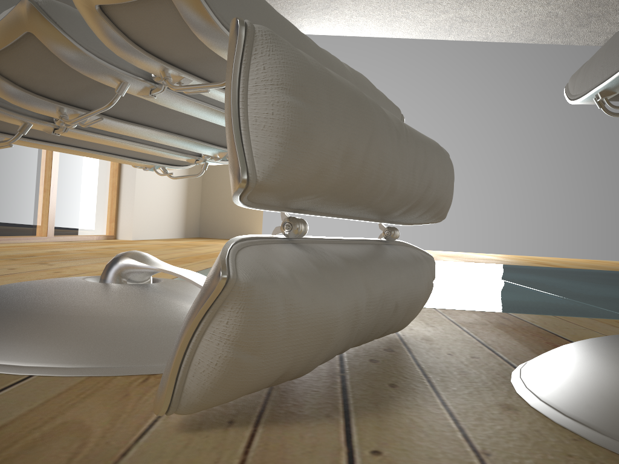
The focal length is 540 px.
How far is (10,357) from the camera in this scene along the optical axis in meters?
0.53

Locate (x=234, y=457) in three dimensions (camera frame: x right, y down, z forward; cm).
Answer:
(-5, 16, 36)

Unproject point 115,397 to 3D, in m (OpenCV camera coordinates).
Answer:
(-0.17, 0.16, 0.46)

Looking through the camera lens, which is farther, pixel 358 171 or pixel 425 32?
pixel 425 32

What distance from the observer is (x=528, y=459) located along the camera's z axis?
0.38 meters

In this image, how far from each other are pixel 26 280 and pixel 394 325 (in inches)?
38.2

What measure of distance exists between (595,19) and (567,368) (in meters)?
5.94

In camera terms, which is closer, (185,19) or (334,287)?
(185,19)

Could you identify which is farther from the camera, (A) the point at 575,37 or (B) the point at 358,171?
(A) the point at 575,37

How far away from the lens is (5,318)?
59cm

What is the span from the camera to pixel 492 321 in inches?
40.4

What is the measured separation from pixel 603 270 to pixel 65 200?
11.5 feet

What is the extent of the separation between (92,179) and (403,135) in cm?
358

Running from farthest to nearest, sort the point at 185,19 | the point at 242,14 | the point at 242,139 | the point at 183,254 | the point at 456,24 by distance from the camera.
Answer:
the point at 456,24 → the point at 183,254 → the point at 242,14 → the point at 185,19 → the point at 242,139

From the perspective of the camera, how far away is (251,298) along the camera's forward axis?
1.24ft

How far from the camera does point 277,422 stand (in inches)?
16.8

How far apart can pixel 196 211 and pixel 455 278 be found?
14.6 feet

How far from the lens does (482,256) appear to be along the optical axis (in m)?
5.03

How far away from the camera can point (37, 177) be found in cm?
306

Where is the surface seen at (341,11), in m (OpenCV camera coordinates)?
(0.33, -2.13, 5.59)

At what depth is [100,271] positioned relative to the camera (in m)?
1.57

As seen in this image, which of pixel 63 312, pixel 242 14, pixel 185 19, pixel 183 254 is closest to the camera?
pixel 185 19

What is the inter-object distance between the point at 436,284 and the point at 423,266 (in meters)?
1.03
